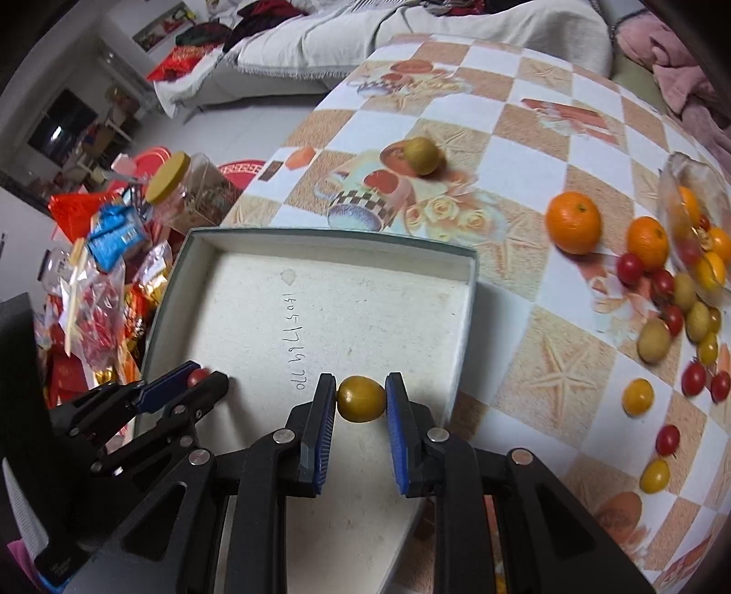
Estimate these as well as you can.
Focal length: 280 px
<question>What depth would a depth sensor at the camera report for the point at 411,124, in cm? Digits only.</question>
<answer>20.3</answer>
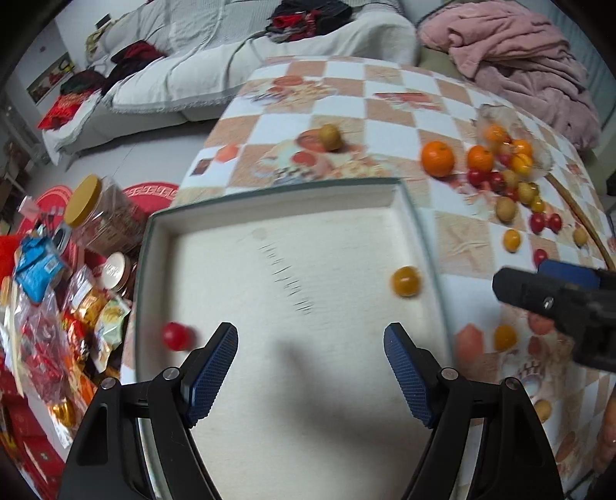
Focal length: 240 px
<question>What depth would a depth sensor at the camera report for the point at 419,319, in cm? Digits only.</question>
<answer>15.7</answer>
